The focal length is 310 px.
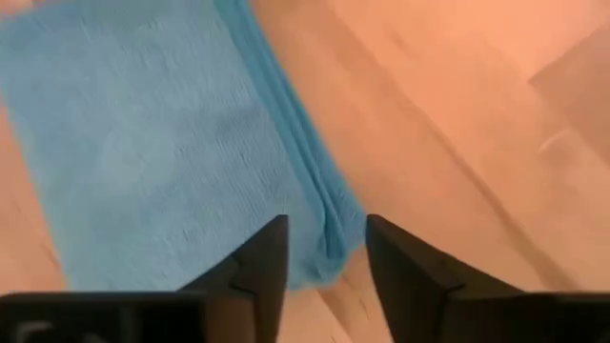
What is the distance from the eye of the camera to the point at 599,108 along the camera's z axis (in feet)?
0.457

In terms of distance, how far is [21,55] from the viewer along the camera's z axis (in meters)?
0.193

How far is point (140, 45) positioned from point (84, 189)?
0.294ft

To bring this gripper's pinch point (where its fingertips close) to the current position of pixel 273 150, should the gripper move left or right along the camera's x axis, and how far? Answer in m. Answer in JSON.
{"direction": "left", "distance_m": 0.026}

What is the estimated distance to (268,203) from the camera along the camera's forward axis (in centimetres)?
15.7

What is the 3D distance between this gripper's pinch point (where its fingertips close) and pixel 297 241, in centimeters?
4.8

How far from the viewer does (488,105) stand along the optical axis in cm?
14.7

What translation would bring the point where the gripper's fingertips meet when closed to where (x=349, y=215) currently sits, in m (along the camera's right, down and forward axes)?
(0.011, 0.002, 0.041)

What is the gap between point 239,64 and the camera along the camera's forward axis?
6.63 inches

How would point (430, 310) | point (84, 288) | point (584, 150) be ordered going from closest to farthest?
point (430, 310) → point (584, 150) → point (84, 288)

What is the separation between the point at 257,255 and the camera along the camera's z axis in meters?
0.073

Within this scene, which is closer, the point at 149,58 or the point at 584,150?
the point at 584,150

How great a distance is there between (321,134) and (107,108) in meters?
0.127

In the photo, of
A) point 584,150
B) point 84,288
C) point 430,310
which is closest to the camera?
point 430,310

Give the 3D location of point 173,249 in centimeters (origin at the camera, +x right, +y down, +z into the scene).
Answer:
(-7.0, 4.1, 16.5)

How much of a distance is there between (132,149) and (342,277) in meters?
0.134

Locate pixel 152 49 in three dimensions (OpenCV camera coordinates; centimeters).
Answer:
(-8.8, -7.2, 17.8)

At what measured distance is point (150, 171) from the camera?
0.557ft

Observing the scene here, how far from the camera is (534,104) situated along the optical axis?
144mm

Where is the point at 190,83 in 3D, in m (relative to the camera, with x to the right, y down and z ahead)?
(-0.063, -0.050, 0.172)

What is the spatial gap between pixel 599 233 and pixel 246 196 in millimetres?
162

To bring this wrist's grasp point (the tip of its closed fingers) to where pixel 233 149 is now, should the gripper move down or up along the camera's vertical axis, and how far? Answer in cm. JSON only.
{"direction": "up", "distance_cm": 3.1}

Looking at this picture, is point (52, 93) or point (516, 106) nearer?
point (516, 106)

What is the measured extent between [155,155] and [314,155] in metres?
0.088

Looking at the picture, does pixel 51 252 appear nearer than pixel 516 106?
No

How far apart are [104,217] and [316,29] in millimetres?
157

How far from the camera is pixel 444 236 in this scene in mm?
143
